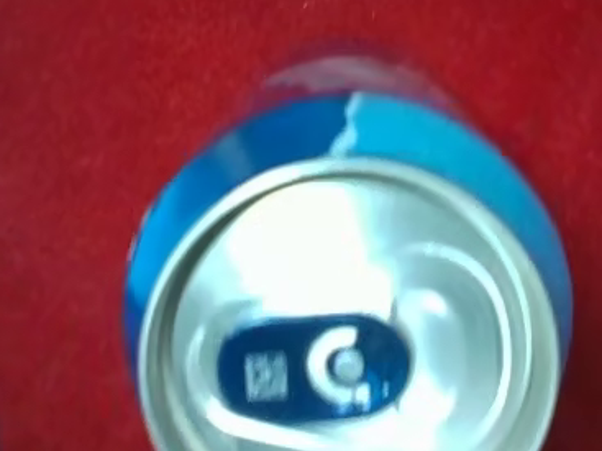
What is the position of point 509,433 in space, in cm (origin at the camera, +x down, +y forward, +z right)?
(2.8, 13.4, 2.8)

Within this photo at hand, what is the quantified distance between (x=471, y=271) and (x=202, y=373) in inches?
1.49

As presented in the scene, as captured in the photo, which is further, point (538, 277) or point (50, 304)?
point (50, 304)

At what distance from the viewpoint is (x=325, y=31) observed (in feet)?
0.929

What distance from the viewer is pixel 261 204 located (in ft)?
0.424

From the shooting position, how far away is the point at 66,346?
30.8 centimetres

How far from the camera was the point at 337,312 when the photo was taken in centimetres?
13.0

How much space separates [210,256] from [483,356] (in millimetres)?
38

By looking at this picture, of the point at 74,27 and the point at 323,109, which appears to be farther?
the point at 74,27

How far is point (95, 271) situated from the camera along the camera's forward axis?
302 mm

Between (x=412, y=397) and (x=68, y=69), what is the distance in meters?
0.186

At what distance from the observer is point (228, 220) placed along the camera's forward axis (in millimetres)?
129

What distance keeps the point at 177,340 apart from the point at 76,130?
170 mm

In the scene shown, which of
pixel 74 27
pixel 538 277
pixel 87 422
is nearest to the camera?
pixel 538 277

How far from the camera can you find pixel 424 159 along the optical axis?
0.420ft

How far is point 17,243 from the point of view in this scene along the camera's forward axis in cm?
30.0

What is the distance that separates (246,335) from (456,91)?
0.565 ft

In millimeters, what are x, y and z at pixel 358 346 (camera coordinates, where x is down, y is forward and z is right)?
(16, 131, 8)

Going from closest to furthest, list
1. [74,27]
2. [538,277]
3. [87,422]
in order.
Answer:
[538,277]
[74,27]
[87,422]

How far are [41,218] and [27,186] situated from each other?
0.011 metres

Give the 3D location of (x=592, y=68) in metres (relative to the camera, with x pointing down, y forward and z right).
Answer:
(-0.046, 0.285, 0.085)

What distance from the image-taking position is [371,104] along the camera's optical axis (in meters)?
0.137

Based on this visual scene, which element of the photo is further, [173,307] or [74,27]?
[74,27]
